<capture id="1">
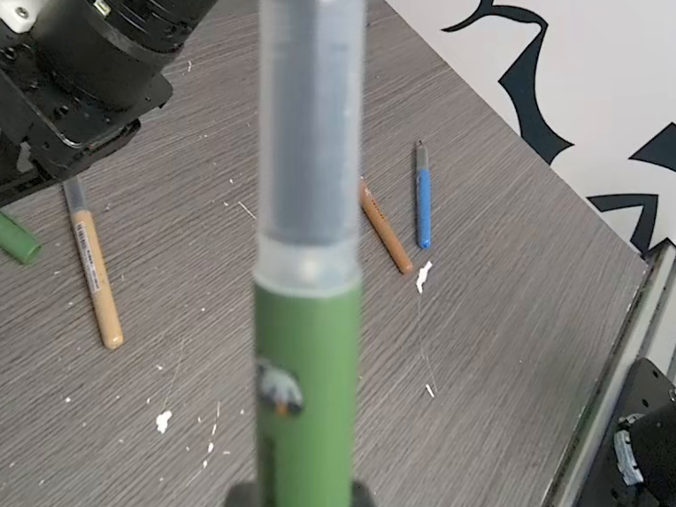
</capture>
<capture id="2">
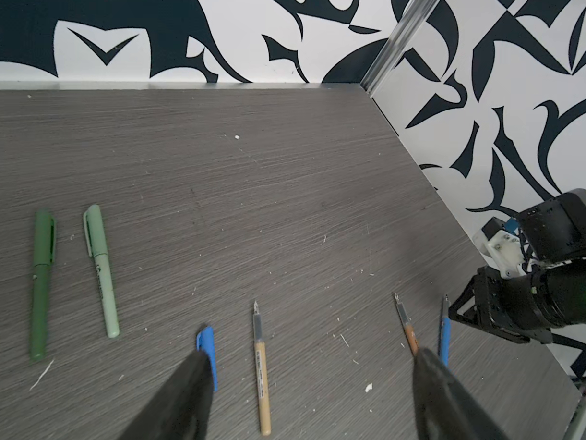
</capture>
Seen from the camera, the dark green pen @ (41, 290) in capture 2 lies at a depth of 0.325 m.
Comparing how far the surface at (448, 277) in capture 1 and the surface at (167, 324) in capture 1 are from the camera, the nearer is the surface at (167, 324) in capture 1.
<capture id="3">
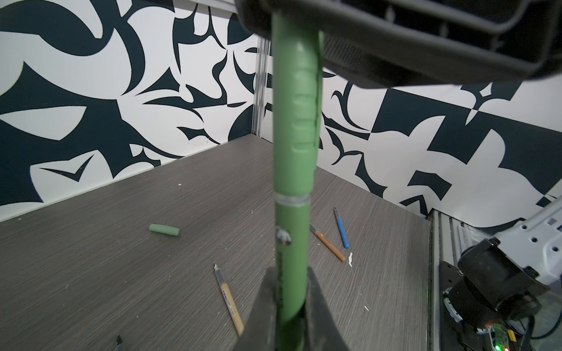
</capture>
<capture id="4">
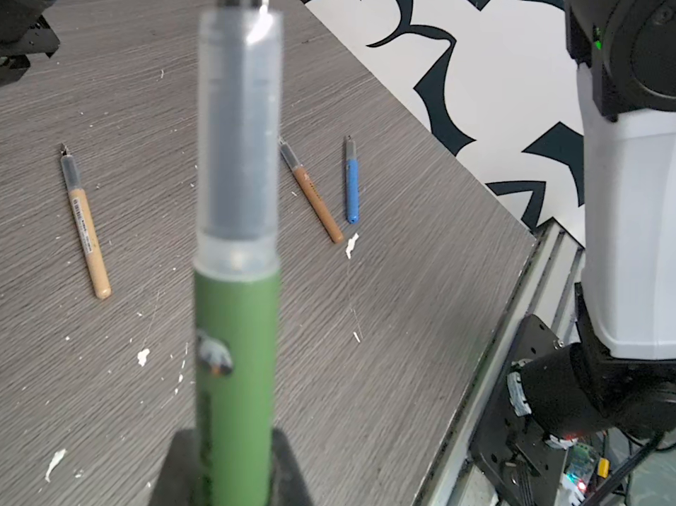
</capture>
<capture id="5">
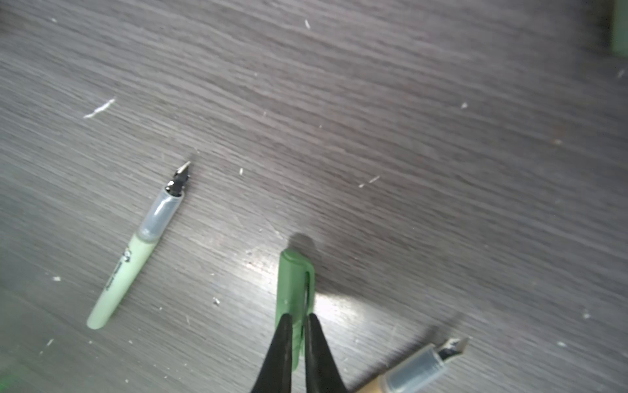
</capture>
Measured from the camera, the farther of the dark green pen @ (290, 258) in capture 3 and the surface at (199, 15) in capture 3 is the surface at (199, 15) in capture 3.
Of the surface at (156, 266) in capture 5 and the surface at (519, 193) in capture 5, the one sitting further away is the surface at (156, 266) in capture 5.
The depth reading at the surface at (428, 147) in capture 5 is 0.086 m.
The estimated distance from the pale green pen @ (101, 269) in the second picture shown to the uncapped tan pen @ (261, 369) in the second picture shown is 0.196 m.
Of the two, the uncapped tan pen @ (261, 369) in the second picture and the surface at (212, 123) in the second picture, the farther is the surface at (212, 123) in the second picture.
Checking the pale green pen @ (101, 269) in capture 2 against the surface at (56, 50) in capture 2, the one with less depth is the pale green pen @ (101, 269) in capture 2.
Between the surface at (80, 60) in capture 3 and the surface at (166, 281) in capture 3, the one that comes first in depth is the surface at (166, 281) in capture 3.
